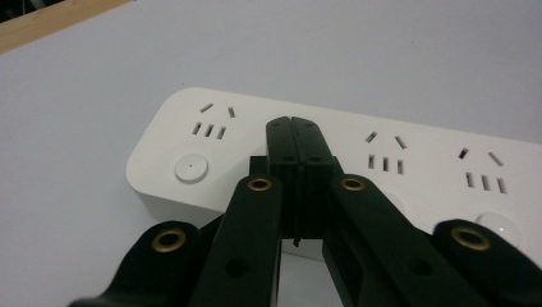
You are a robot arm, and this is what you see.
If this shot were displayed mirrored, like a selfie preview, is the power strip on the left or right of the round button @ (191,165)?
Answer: left
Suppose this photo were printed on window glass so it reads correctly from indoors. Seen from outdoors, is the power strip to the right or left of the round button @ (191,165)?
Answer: left
